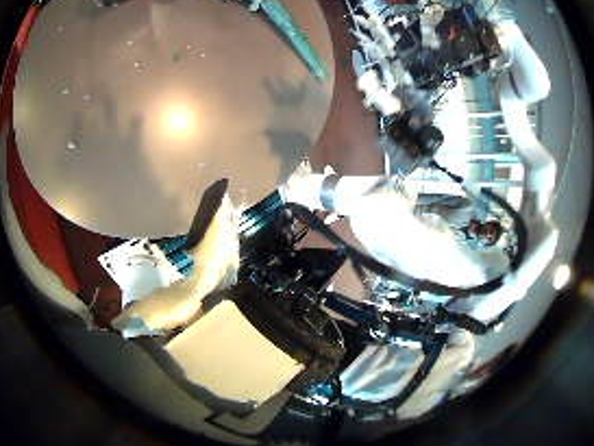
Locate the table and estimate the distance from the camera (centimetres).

<162, 125>, 16.8 cm

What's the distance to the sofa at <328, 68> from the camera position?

Not in the image

